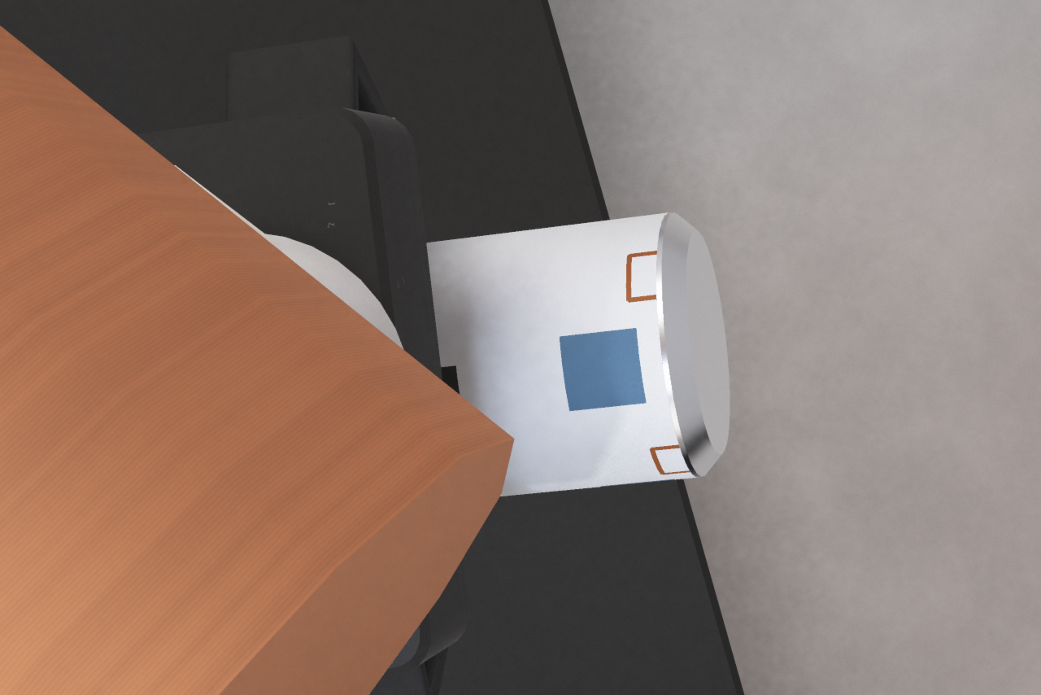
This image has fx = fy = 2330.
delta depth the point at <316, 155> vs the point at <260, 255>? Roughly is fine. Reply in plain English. I'd say 15 centimetres.
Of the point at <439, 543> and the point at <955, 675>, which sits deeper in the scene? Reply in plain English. That's the point at <955, 675>.
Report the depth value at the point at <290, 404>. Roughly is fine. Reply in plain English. Close to 22 centimetres.
